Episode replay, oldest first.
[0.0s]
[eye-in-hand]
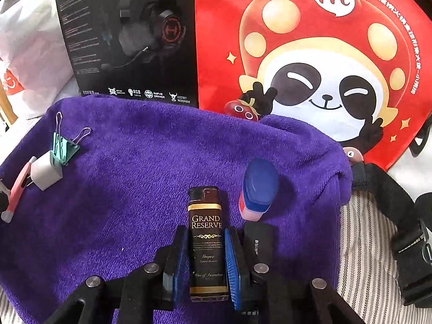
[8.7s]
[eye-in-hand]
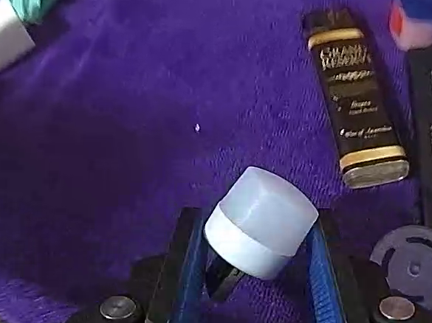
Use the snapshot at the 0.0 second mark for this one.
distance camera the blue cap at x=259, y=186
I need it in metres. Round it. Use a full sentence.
The distance between the lens and the blue cap at x=259, y=186 is 0.11 m.
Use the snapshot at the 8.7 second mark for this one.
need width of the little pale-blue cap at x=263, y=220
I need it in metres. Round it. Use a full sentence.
In reality, the little pale-blue cap at x=263, y=220 is 0.02 m wide.
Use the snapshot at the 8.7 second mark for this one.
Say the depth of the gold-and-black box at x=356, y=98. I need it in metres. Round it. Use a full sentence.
In camera coordinates, the gold-and-black box at x=356, y=98 has a depth of 0.16 m.
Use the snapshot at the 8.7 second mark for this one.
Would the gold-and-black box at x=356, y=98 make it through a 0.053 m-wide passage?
Yes
